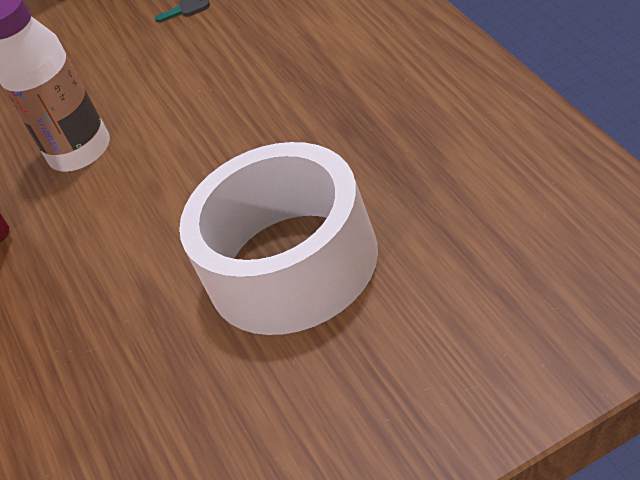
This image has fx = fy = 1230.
[request] Which is nearer in depth, the spot at column 218, row 194 or the spot at column 573, row 478?
[reply] The spot at column 218, row 194
[request] Find the distance between the spot at column 96, row 126 and the camera.
[reply] Roughly 79.8 cm
[request] What distance is the spot at column 51, row 22 from the camera at?
[reply] Roughly 93.7 cm
[request] depth of the spot at column 351, row 259
[reply] Roughly 64.3 cm
[request] Depth of the spot at column 456, row 462 from the viewer?
[reply] Roughly 57.1 cm
[request] Say the depth of the spot at column 269, row 281.
[reply] Roughly 62.5 cm
[request] Measure the spot at column 51, row 22 to the spot at column 351, row 259, straight line.
[reply] Roughly 40.8 cm
